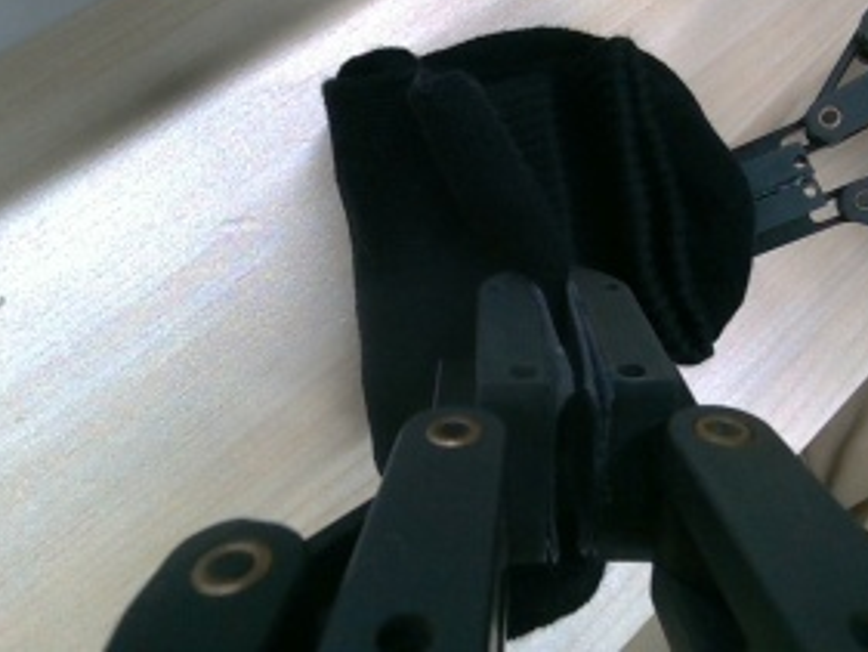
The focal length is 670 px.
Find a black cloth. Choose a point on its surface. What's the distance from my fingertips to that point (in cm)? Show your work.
Where the fingertips would meet: pixel (543, 319), depth ≈ 11.2 cm
Black cloth: pixel (610, 162), depth ≈ 14.3 cm
Forward = object depth - fingertip depth = 14.3 - 11.2 = 3.1 cm
Right of the fingertips ≈ 1.7 cm
Down from the fingertips ≈ -3.2 cm
Distance = √(forward² + right² + down²) = √(3.1² + 1.7² + (-3.2)²) = 4.8 cm
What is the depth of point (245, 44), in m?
0.153
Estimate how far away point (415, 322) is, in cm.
12.7
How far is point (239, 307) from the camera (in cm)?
15.0
